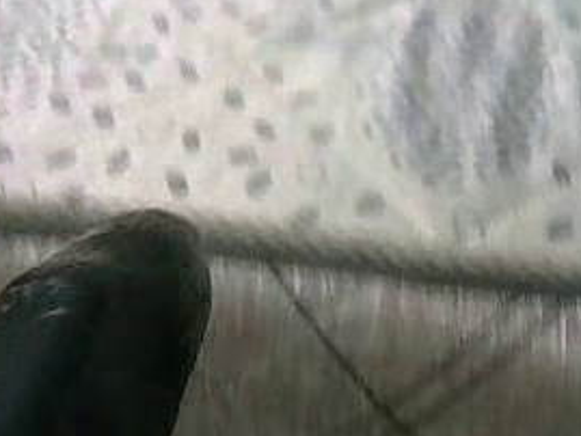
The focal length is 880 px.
<question>What distance separates the surface at (x=456, y=266) from the camera? I need it in millimeters. A rough figure will do. Say it as you would aloud.</question>
<answer>Two hundred thirty millimetres</answer>
<question>please estimate depth for the surface at (x=100, y=91)
I need it in millimeters. A rough figure will do. Say it as you would aloud.</question>
<answer>Two hundred seventy-eight millimetres</answer>
<question>How far back from the lens is the surface at (x=411, y=434)? I need it in millimeters. A rough figure will do. Say it as you would aloud.</question>
<answer>Two hundred thirty-five millimetres</answer>
